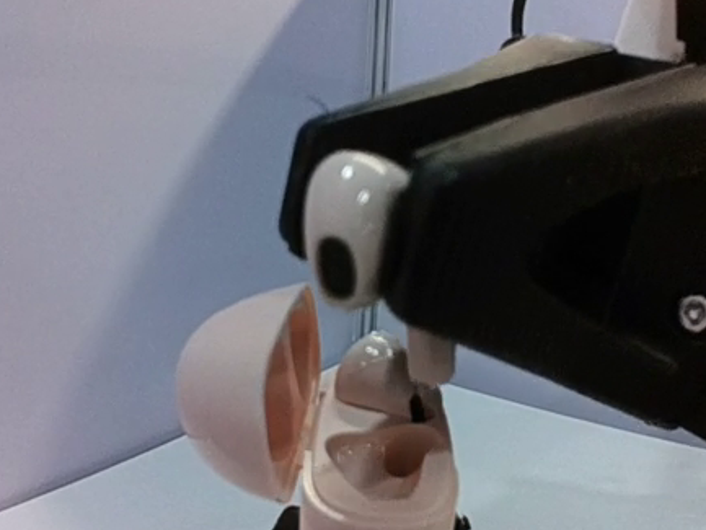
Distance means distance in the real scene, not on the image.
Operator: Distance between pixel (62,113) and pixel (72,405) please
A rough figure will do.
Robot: 338mm.
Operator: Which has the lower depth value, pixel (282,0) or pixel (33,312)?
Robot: Pixel (33,312).
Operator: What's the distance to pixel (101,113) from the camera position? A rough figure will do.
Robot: 568mm.
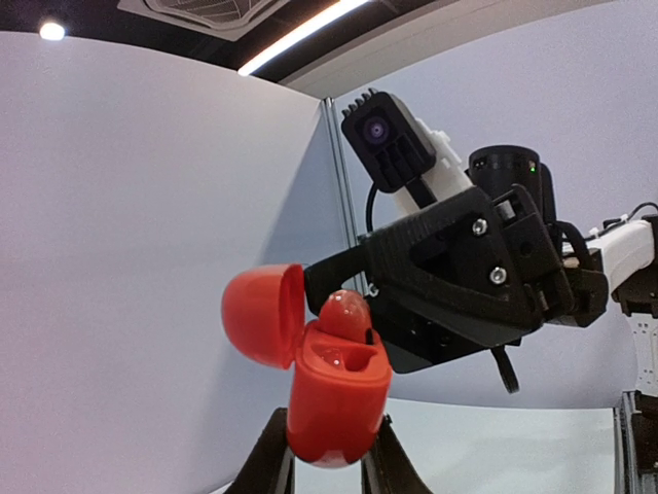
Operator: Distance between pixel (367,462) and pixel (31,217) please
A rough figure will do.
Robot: 606mm.
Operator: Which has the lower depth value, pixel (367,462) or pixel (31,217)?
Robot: Pixel (367,462).
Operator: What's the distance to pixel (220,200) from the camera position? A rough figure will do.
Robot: 726mm.
